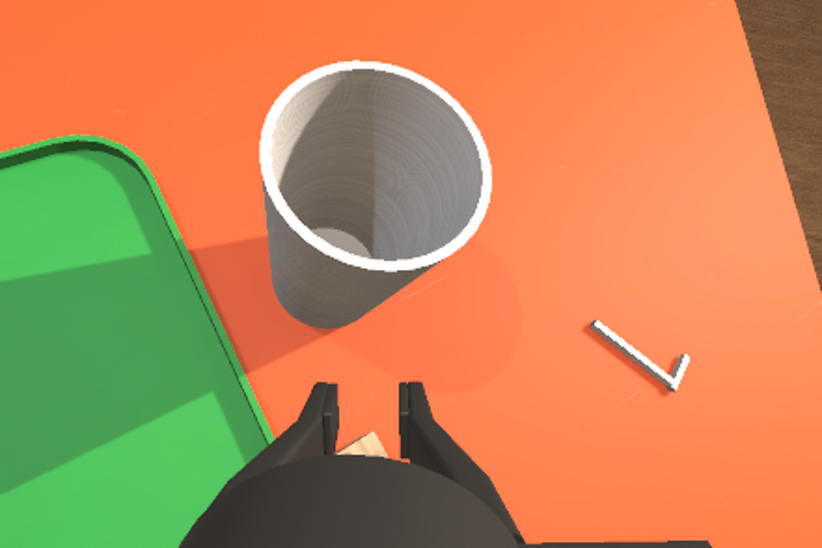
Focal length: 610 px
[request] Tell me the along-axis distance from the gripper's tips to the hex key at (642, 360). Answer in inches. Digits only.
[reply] 4.7
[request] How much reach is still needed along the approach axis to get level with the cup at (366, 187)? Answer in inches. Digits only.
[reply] 3.7
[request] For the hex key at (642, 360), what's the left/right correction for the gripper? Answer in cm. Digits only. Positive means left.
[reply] -12.7
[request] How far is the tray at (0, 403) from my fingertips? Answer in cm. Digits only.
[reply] 14.6
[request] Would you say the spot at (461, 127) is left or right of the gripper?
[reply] right
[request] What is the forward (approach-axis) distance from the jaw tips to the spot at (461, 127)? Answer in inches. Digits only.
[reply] 1.8
